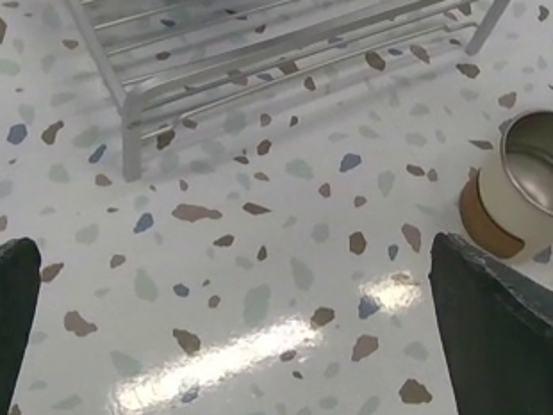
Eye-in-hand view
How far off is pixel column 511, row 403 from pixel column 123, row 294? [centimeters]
33.6
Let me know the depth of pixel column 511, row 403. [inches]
4.1
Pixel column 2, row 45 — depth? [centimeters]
47.6
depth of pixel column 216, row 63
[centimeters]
39.1
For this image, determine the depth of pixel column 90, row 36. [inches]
16.3
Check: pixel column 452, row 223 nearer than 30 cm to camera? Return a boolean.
False
